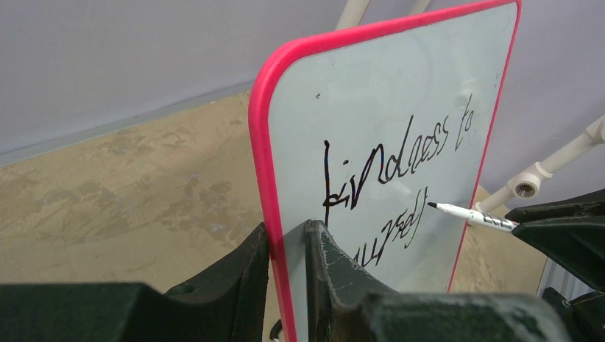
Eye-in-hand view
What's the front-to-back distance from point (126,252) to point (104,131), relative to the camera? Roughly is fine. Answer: About 110 millimeters.
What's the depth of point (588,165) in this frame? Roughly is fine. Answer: Close to 628 millimeters.
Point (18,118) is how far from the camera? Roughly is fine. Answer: Close to 440 millimeters.
